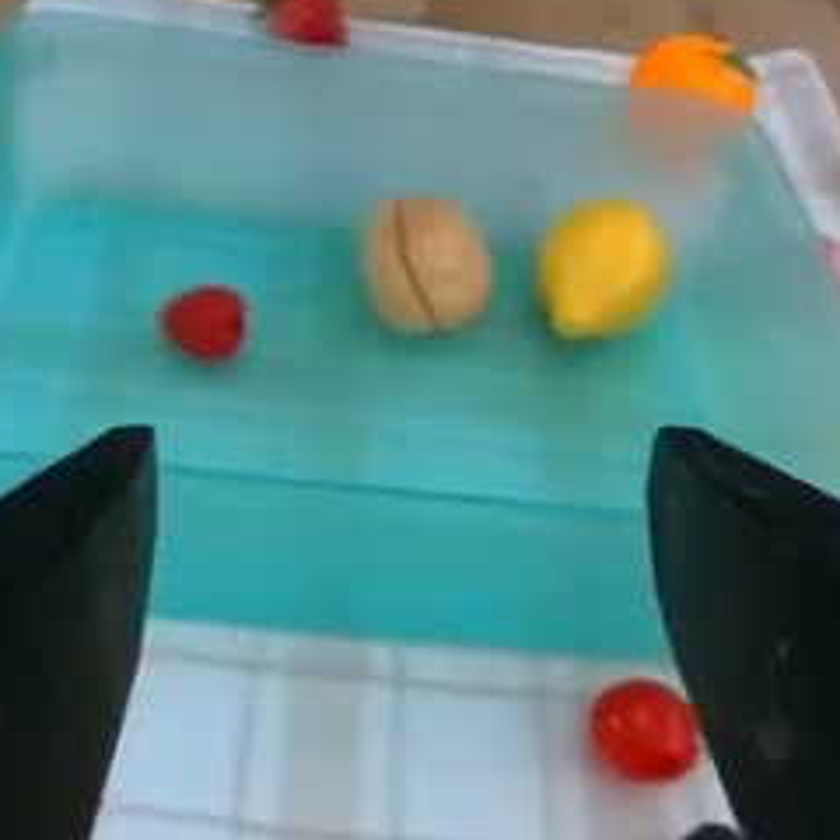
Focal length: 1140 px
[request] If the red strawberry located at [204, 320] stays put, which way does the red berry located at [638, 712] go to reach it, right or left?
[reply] left
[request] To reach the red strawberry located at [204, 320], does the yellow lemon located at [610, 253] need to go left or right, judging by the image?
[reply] left
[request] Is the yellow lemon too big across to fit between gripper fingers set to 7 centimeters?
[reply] no
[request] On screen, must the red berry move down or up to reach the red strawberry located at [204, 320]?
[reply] up
